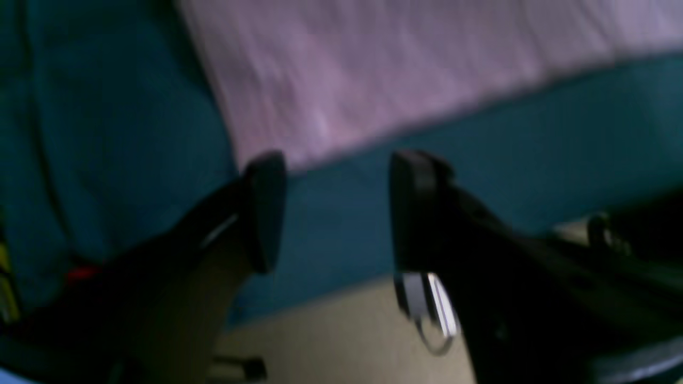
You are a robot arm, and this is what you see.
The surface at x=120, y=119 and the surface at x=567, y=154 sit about 26.8 cm from each other.
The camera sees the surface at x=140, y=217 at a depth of 16.8 cm.
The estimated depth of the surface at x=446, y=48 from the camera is 16.8 cm.
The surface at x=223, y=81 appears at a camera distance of 16.7 cm.
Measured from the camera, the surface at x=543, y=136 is 17.9 cm away.
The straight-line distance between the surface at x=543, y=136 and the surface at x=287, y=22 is 16.9 cm.
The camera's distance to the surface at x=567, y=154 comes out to 18.0 cm.
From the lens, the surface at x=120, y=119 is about 16.4 cm away.
